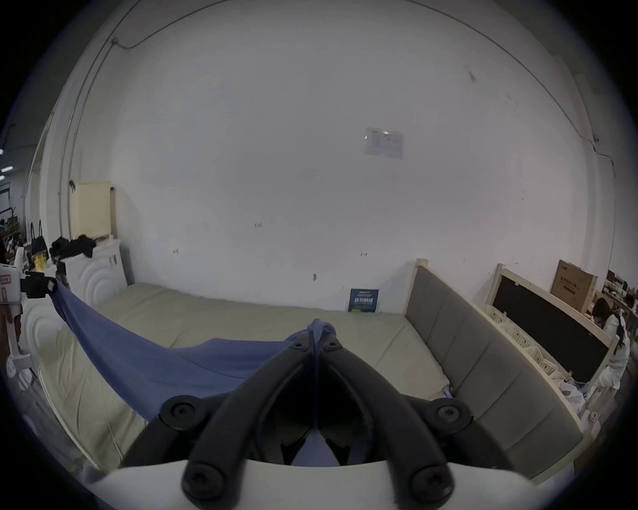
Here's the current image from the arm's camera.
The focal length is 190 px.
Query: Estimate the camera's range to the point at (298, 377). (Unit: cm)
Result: Roughly 7.3 cm.
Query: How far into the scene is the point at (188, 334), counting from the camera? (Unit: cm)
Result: Roughly 72.9 cm.
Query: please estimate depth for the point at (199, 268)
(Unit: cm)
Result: Roughly 112.6 cm.
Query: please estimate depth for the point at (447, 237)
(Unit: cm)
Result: Roughly 103.6 cm.
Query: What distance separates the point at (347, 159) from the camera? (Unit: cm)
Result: Roughly 94.1 cm.
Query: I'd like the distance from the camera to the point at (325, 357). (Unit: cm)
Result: Roughly 8.4 cm.
